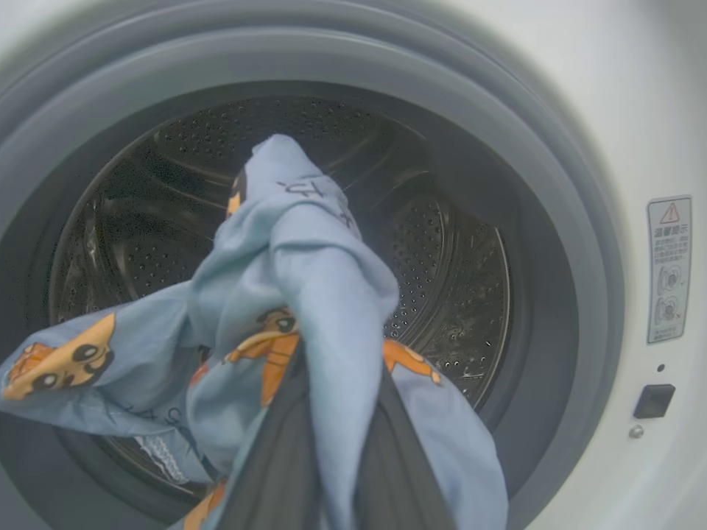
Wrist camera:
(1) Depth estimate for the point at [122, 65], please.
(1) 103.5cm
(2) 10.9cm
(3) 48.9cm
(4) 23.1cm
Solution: 2
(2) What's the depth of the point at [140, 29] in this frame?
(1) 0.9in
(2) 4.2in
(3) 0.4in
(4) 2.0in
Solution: 2
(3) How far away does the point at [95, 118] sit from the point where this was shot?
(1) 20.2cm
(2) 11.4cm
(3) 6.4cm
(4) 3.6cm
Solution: 2
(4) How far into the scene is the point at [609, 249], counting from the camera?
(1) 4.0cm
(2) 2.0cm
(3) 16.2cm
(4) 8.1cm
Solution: 3
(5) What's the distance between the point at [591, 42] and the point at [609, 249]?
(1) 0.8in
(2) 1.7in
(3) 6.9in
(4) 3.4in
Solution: 4
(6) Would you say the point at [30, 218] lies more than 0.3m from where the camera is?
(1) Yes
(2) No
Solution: 2
